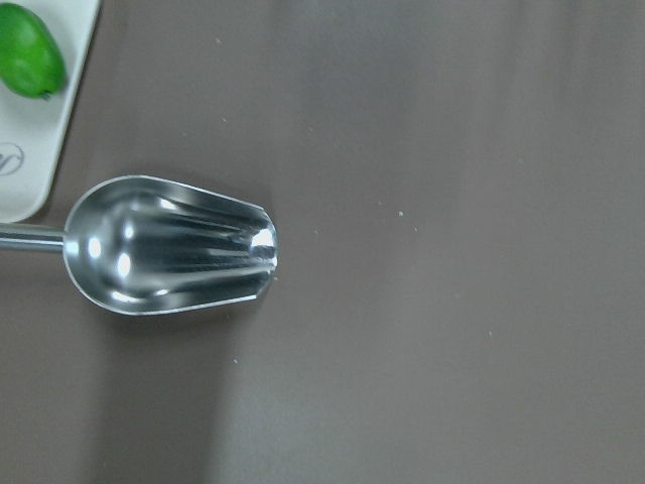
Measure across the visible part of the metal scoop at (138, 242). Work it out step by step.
Actual size ~ 10.1 cm
Opposite edges: (138, 175), (138, 314)
Size in pixels = 314 - 175 = 139 px
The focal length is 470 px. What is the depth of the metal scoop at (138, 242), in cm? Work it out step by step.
Distance from the camera = focal length * actual size / size in pixels = 470 * 10.1 / 139 = 34.2 cm
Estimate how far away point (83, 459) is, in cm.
36.2
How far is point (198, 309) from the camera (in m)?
0.371
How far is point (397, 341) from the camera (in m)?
0.379
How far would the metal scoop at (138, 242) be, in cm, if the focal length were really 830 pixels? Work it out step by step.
Distance from the camera = focal length * actual size / size in pixels = 830 * 10.1 / 139 = 60.3 cm
